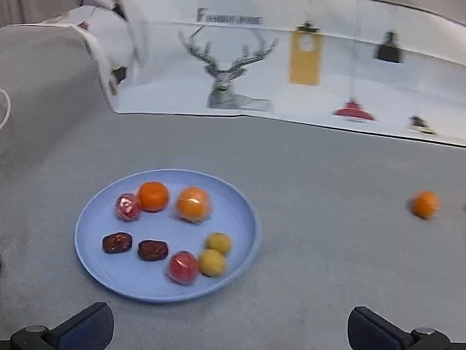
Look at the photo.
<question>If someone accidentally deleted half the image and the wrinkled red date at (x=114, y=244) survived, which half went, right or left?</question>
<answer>Right.</answer>
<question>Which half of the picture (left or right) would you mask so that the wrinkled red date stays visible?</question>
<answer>Right.</answer>
